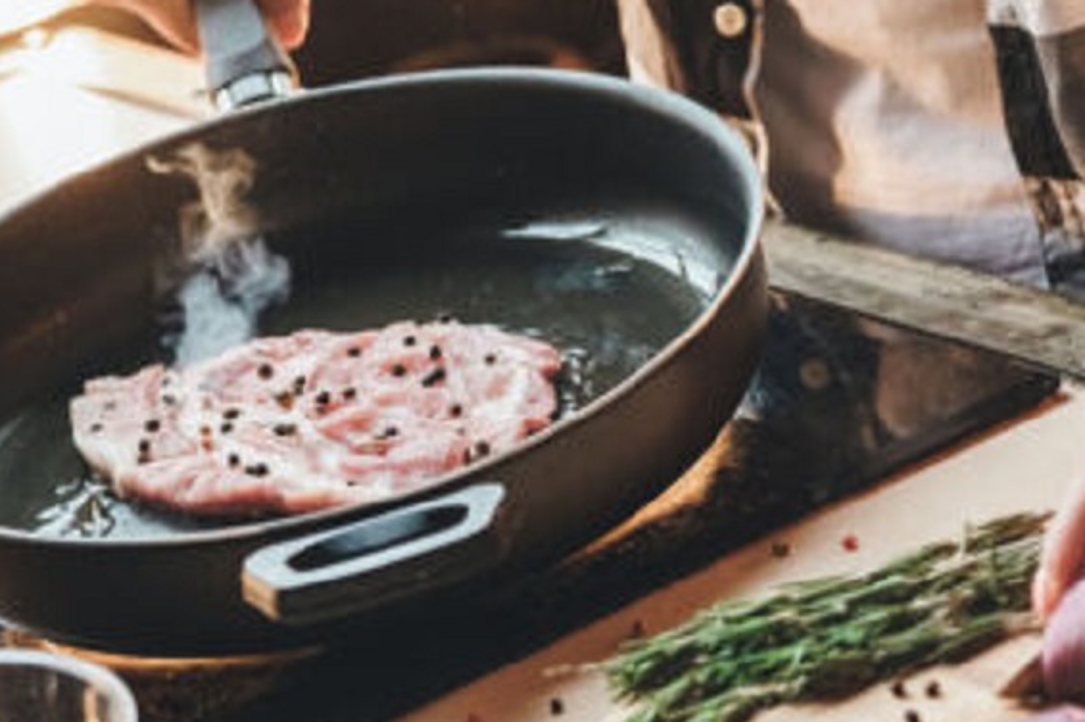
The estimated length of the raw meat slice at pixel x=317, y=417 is 0.14m.
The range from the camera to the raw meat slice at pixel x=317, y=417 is 1.32m.
